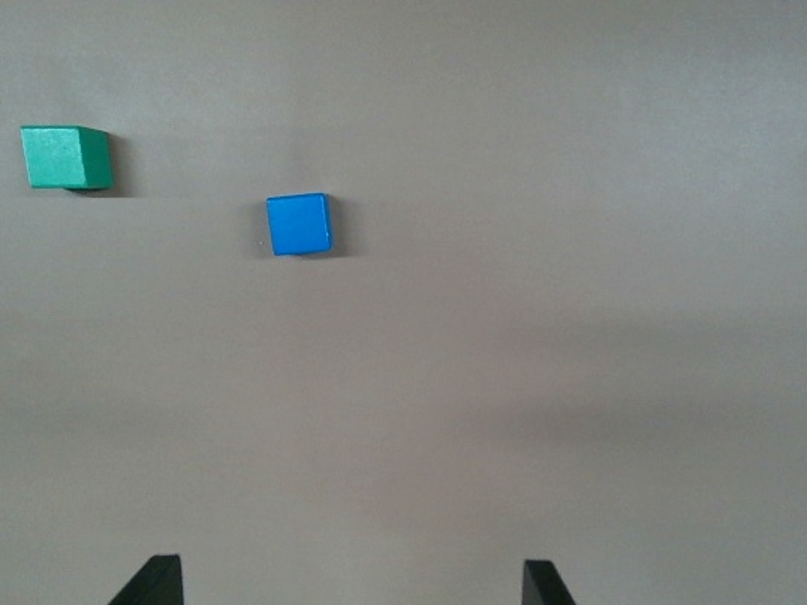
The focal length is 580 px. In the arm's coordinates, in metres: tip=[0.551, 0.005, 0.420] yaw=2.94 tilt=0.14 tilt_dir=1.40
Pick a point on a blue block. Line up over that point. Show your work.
Blue block: pixel (298, 217)
Where the gripper would land: (380, 314)
Offset right in the picture ≈ -0.068 m
Offset up in the picture ≈ 0.094 m
Picture right, in the arm's axes = (cos(yaw), sin(yaw)) = (cos(2.94), sin(2.94)) = (-0.980, 0.200)
Picture up, in the arm's axes = (-sin(yaw), cos(yaw)) = (-0.200, -0.980)
Move = offset right * picture right + offset up * picture up = -0.068 * (-0.980, 0.200) + 0.094 * (-0.200, -0.980) = (0.048, -0.106) m
New position = tip + move = (0.551, 0.005) + (0.048, -0.106) = (0.599, -0.101) m
Length of the move = sqrt(0.048^2 + (-0.106)^2) = 0.116 m
Already lined up (within 0.02 m)? 0.116 >= 0.02, so no
